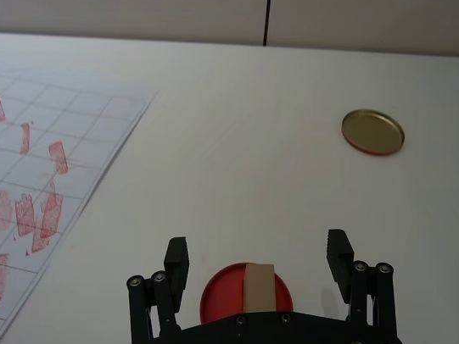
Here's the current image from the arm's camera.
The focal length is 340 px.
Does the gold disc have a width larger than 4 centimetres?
yes
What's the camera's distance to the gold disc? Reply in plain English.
About 35.9 centimetres.
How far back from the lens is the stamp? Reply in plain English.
It's about 23.3 centimetres away.
